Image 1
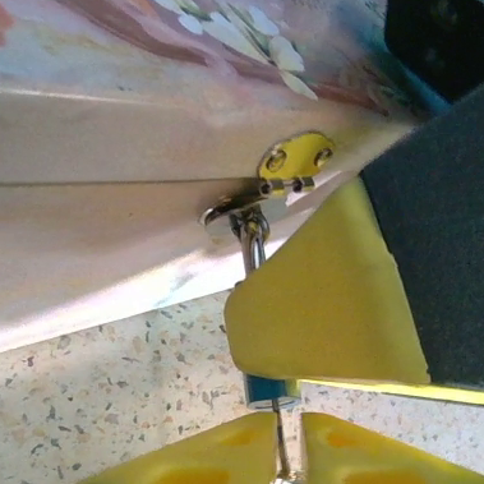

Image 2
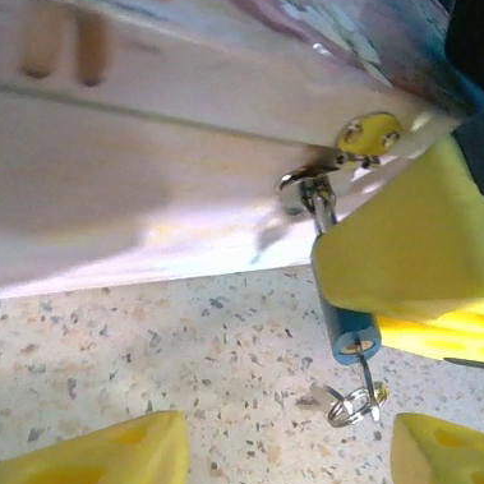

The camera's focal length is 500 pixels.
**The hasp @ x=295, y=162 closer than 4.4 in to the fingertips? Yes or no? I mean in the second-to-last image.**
yes

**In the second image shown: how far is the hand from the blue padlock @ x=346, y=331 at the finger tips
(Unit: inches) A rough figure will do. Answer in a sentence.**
Distance is 1 in.

